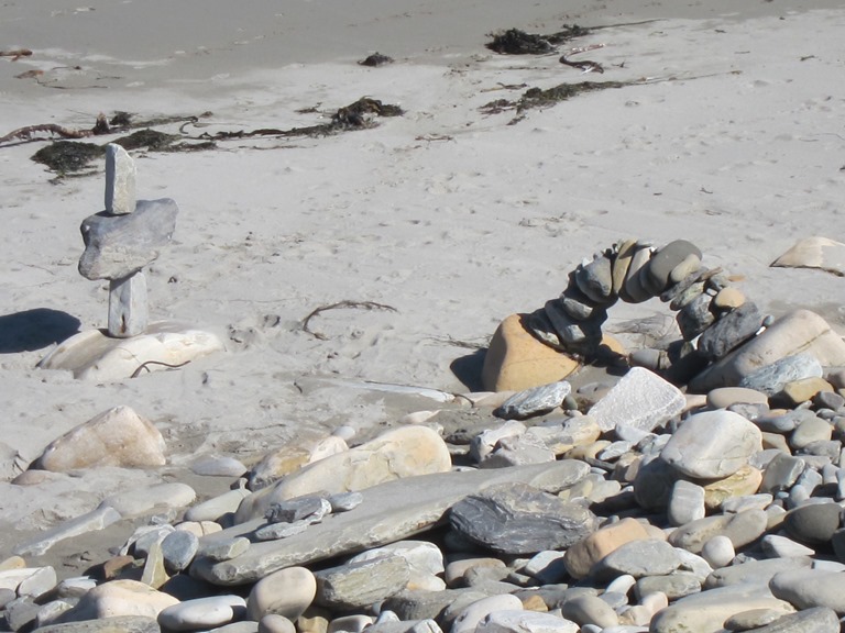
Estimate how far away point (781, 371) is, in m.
9.742
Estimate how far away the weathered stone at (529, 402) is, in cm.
1019.5
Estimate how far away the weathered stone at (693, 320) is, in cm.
1071.9
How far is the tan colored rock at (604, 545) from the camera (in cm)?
685.9
